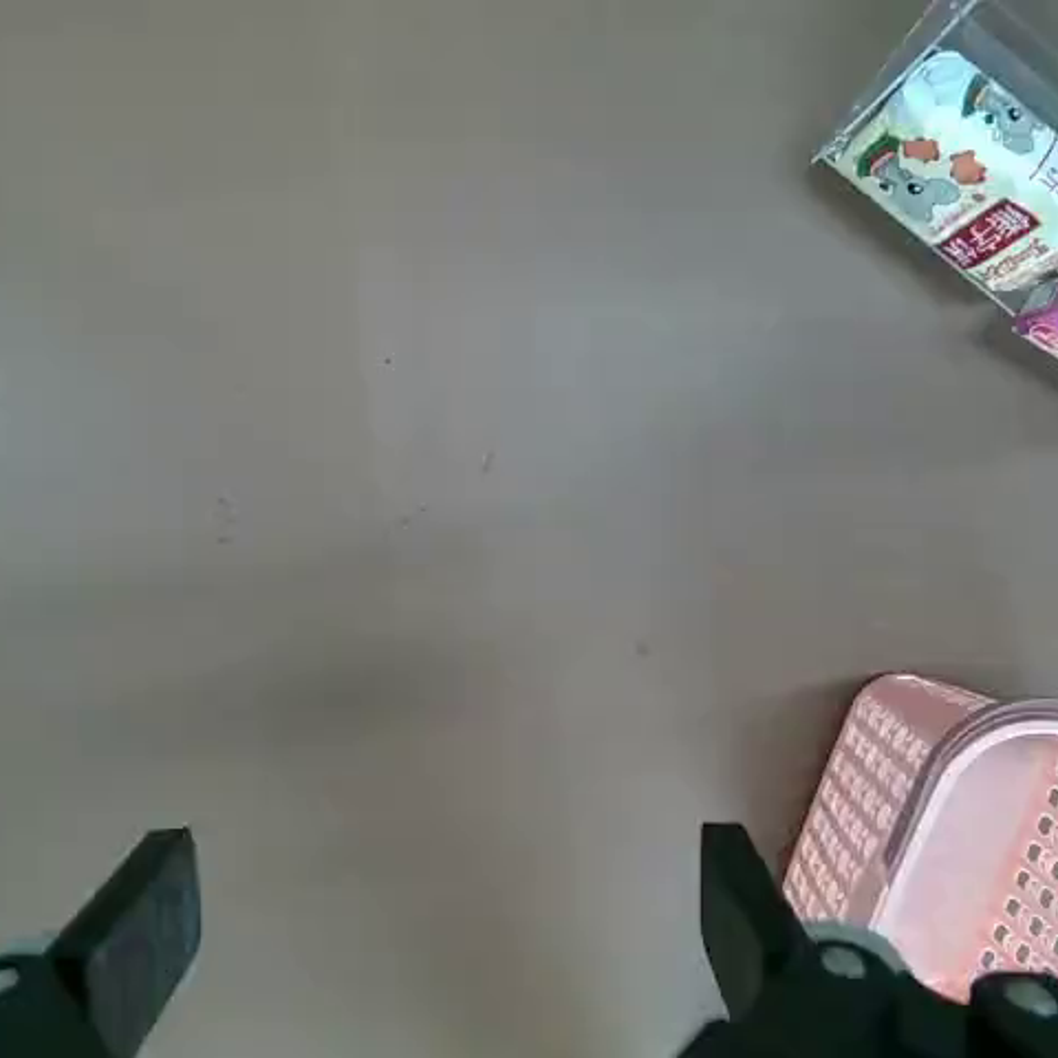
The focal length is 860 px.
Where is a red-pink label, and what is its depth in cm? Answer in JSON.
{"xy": [1008, 221], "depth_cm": 49.7}
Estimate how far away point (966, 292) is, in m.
0.596
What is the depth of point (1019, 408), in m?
0.606
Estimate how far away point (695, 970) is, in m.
0.658
